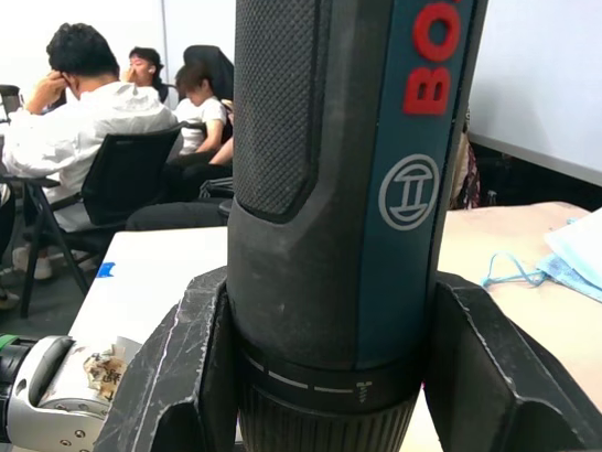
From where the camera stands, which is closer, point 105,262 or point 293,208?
point 293,208

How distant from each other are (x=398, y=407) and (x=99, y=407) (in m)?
0.193

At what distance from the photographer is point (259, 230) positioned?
6.5 centimetres

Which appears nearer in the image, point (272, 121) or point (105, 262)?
point (272, 121)

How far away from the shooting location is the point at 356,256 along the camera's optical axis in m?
0.062

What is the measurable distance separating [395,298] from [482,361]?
0.049 feet

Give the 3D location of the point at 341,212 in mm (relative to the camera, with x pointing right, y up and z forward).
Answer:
(6, 2, 60)

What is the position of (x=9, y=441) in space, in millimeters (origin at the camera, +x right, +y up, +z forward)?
(-153, -113, 223)

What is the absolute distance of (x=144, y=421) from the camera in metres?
0.055

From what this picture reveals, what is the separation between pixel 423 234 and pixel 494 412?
0.027 meters

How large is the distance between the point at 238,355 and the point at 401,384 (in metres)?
0.029

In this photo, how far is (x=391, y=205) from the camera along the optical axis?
0.062m

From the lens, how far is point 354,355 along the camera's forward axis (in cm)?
6.8

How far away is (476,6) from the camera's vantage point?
0.060 metres

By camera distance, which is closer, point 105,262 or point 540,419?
point 540,419

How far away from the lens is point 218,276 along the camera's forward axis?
0.268 ft

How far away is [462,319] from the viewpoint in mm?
69

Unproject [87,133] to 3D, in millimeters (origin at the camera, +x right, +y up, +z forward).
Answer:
(-677, 293, 1365)

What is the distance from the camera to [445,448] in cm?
7.3

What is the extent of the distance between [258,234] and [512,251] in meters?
0.613

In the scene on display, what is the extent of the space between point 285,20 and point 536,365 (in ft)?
0.193
